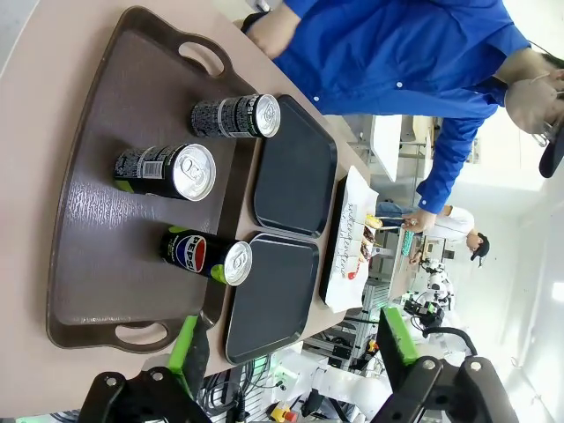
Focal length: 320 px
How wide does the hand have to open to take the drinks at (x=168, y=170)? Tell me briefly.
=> The drinks at (x=168, y=170) is roughly 4.7 cm across.
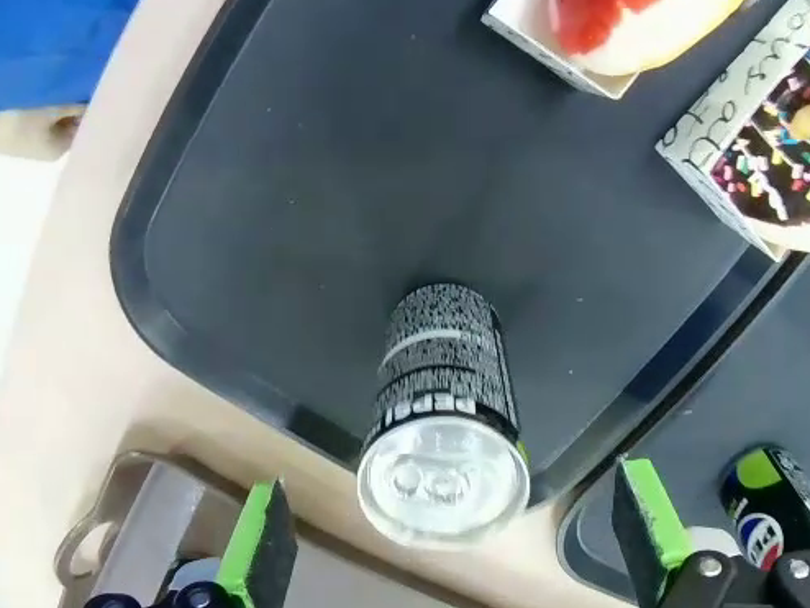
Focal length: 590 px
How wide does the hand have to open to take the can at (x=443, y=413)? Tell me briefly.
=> The can at (x=443, y=413) is roughly 4.2 cm across.
